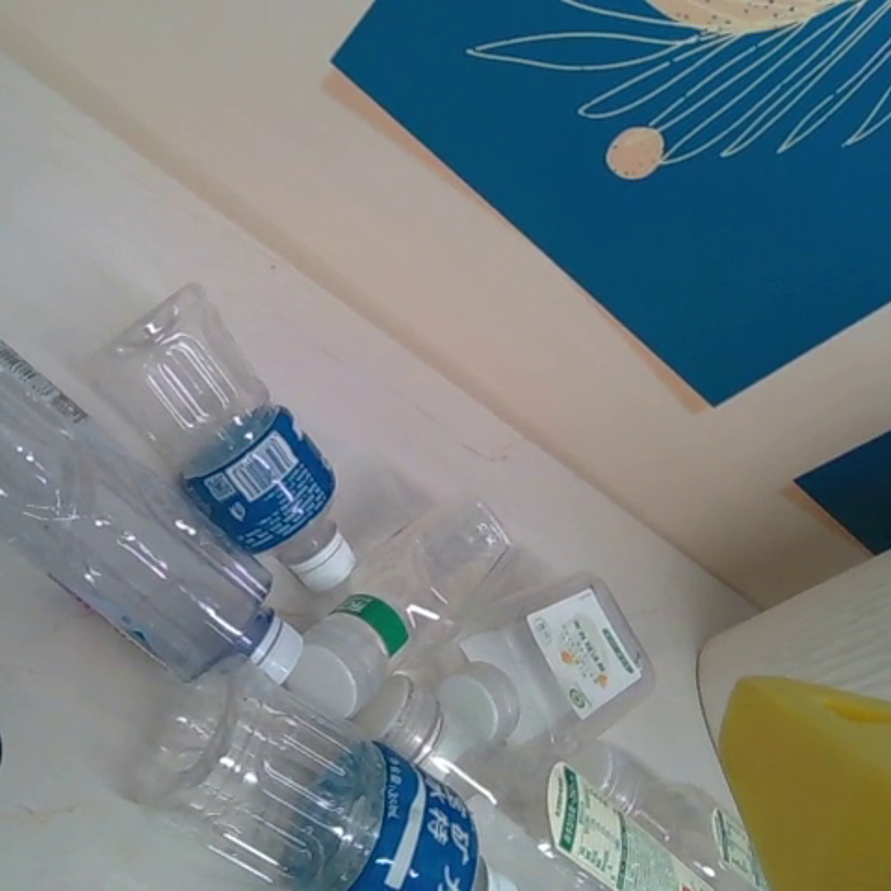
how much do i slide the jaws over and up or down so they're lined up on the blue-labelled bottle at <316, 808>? 1.2 cm to the left and 14.8 cm down.
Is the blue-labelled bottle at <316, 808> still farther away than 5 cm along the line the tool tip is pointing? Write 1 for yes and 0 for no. 1
